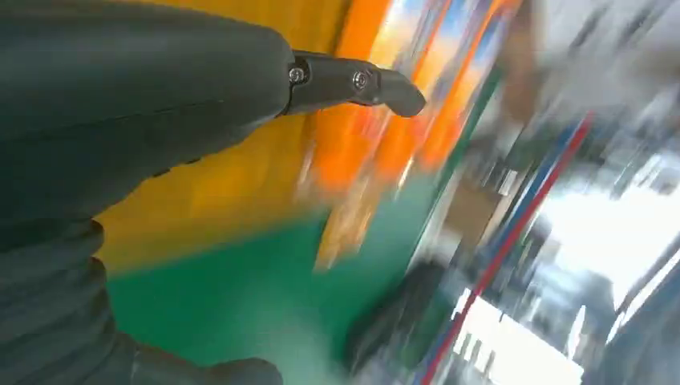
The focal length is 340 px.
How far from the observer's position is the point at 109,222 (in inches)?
9.80

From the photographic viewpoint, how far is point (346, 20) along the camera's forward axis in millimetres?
332

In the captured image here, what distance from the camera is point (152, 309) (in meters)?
0.320

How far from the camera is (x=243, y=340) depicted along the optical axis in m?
0.474

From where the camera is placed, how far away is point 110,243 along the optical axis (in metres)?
0.257
